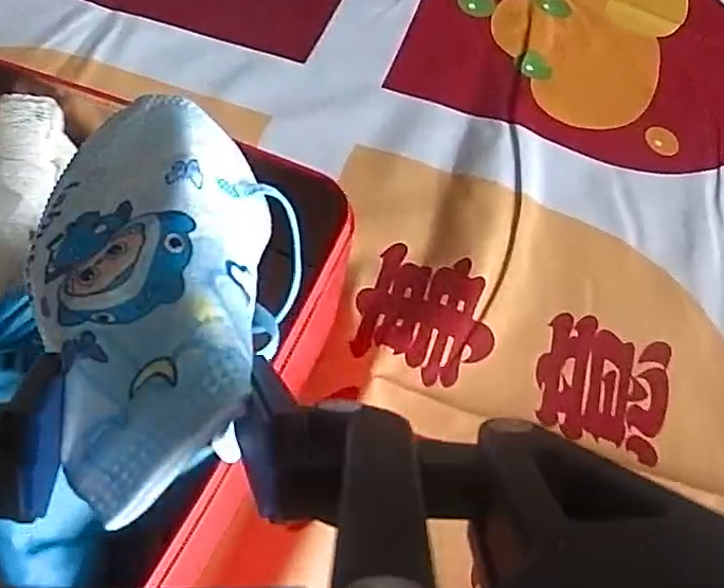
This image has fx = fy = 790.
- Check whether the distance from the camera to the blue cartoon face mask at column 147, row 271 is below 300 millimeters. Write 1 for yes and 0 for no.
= 1
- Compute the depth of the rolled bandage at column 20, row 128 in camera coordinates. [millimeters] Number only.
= 253
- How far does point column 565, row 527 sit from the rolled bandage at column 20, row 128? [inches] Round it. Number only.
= 9
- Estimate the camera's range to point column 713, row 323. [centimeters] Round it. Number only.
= 32
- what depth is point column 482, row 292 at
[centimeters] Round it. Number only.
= 31
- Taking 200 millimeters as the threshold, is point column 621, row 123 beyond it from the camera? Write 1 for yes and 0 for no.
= 1
